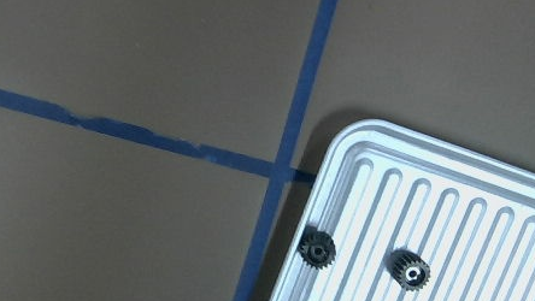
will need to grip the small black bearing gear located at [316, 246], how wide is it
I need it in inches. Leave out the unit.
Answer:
0.9
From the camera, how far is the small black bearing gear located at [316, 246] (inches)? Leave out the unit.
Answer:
13.6
